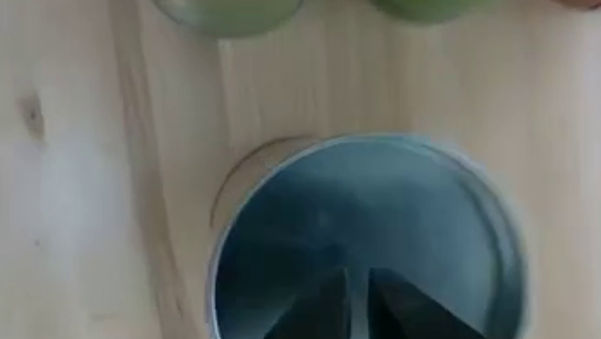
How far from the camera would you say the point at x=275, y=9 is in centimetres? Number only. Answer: 18
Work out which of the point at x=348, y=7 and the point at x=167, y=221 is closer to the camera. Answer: point at x=348, y=7
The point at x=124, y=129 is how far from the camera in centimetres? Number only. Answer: 24
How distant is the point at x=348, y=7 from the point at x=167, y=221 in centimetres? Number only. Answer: 12
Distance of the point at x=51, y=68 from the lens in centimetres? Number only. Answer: 24
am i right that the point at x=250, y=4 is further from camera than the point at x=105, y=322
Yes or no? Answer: No
